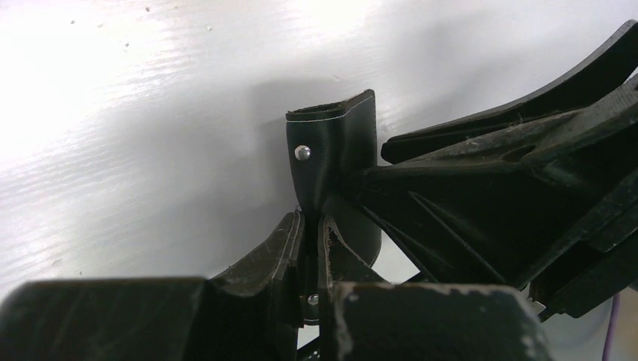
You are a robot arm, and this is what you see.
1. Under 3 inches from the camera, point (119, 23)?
No
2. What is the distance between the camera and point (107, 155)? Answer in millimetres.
~141 millimetres
